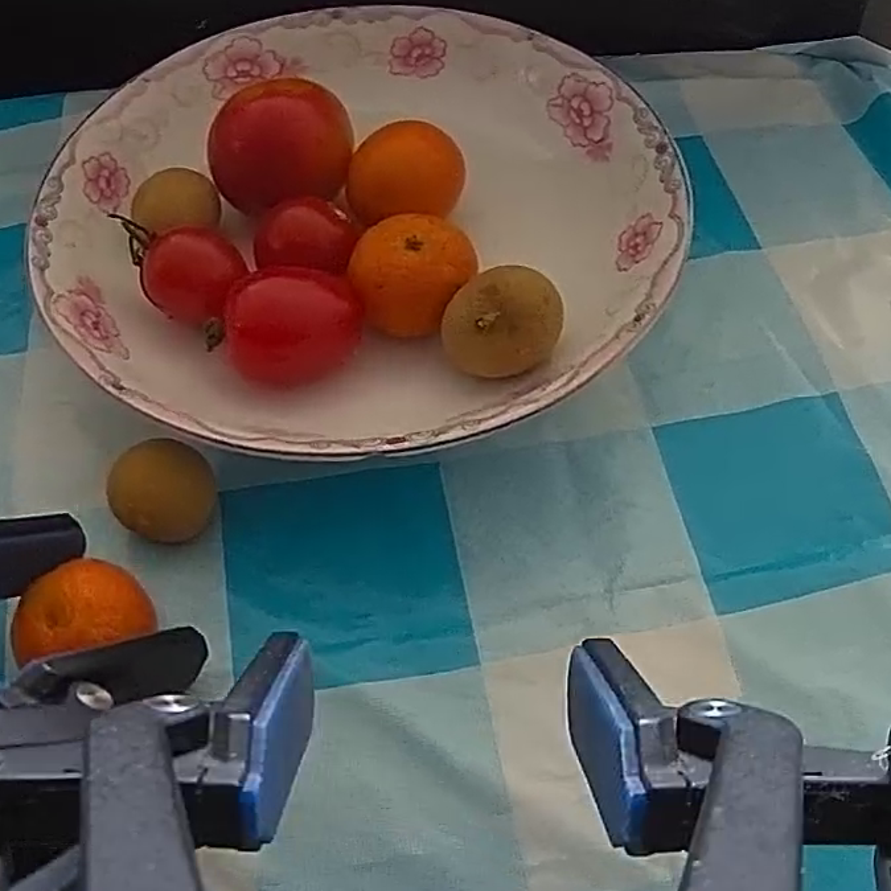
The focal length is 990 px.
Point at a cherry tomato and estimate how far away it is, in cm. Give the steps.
Location: (292, 327)
Opposite edges: (224, 327), (362, 327)
Apparent span = 362 - 224 = 138 px
True span ≈ 3.4 cm
Depth = focal length · true span / apparent span = 990 · 3.4 / 138 = 24.4 cm
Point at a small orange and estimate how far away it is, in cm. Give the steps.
Location: (410, 261)
Opposite edges: (371, 324), (442, 219)
Apparent span = √((442 - 371)² + (324 - 219)²) = 127 px
True span ≈ 3.3 cm
Depth = focal length · true span / apparent span = 990 · 3.3 / 127 = 25.7 cm
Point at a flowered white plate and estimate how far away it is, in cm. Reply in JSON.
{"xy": [571, 171], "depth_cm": 29.0}
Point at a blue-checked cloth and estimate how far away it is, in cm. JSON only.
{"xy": [865, 488], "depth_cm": 23.7}
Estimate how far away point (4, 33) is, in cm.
32.8
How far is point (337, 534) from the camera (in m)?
0.237
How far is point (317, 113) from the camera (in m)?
0.264
